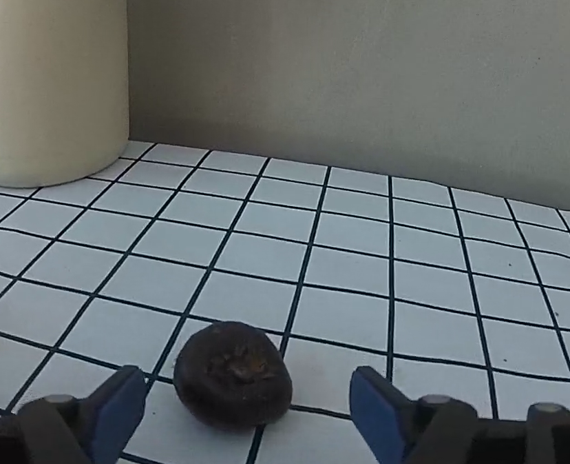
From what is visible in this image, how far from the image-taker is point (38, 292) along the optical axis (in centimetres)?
23.5

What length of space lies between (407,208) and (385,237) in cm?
4.9

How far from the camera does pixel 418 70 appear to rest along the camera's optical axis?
37.9 centimetres

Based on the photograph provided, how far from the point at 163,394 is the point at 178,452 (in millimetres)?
29

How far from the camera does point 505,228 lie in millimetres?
341

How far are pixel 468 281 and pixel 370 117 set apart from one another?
17.5 cm

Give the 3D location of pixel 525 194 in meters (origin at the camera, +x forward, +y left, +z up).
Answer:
(0.405, -0.206, 0.033)

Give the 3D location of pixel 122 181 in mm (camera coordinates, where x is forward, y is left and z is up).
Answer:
(348, 114, 36)

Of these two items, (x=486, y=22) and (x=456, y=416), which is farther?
(x=486, y=22)

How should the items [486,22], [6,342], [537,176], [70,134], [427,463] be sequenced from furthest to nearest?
[537,176] → [486,22] → [70,134] → [6,342] → [427,463]

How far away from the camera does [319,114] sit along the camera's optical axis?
40.9 cm

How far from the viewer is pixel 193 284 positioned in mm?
255

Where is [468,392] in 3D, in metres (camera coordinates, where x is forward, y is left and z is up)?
(0.206, -0.081, -0.069)

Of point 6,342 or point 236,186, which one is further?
point 236,186

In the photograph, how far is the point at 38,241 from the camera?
27.4 centimetres

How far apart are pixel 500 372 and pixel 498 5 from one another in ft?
0.902

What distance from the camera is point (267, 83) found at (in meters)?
0.405

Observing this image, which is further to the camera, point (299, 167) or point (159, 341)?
point (299, 167)

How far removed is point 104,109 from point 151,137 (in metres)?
0.106

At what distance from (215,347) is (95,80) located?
0.224 metres

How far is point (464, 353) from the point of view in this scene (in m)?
0.227

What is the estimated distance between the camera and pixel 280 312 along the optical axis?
0.243 meters

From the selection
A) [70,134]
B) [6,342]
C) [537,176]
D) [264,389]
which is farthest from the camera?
[537,176]
